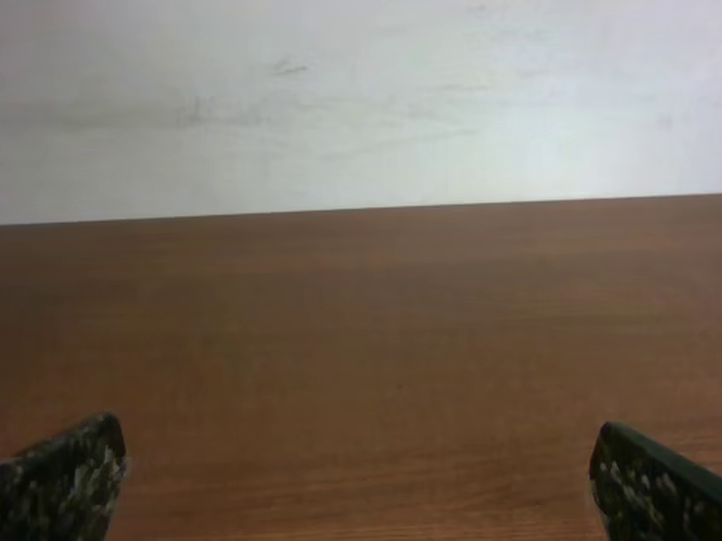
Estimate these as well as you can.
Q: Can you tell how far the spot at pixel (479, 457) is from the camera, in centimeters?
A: 29.5 centimeters
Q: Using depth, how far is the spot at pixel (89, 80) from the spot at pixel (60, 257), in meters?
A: 0.201 meters
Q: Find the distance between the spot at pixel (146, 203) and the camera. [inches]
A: 24.5 inches
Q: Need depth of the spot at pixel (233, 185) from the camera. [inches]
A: 24.2 inches
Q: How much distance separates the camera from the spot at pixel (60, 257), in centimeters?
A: 54.4 centimeters
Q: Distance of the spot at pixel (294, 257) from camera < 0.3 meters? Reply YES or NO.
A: NO
